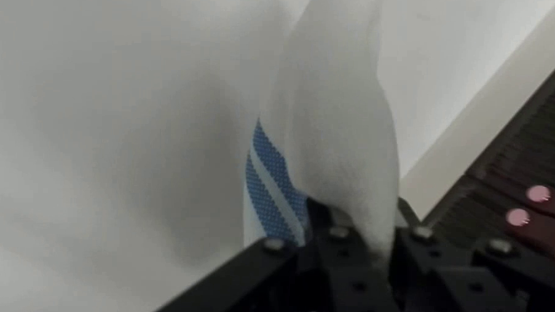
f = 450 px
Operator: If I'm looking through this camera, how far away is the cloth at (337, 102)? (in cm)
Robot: 14.8 centimetres
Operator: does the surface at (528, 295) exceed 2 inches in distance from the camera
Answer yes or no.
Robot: Yes
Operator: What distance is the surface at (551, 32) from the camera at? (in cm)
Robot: 41.0 centimetres
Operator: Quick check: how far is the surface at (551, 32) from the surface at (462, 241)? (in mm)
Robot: 211 millimetres
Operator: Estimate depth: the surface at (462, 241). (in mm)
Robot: 357 millimetres
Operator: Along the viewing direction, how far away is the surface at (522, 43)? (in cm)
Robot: 42.0 centimetres
